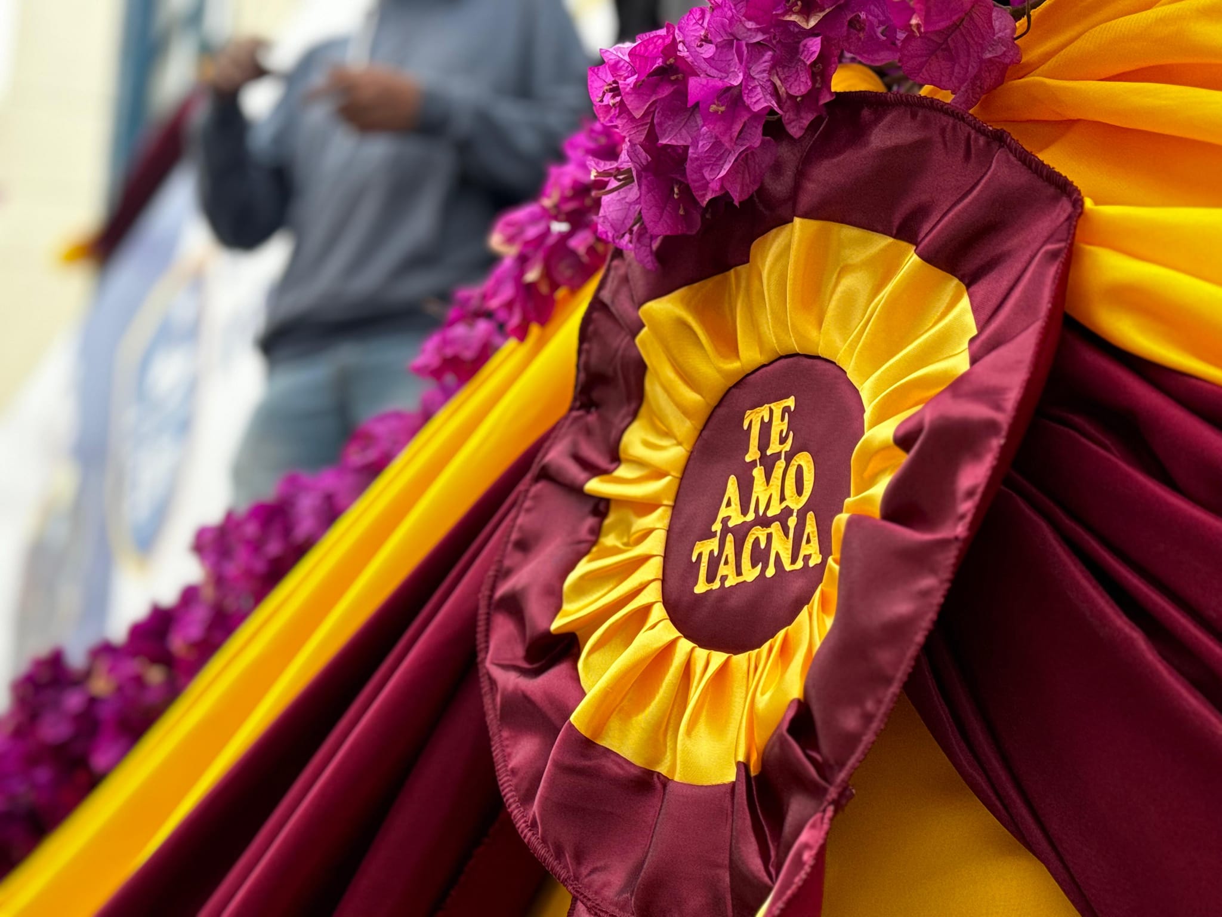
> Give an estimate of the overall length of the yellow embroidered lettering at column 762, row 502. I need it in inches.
3.9 in
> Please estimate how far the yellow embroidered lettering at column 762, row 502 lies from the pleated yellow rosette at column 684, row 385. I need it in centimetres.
8.5 cm
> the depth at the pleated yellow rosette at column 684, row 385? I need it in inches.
40.1 in
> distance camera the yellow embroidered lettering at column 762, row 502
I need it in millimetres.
973 mm
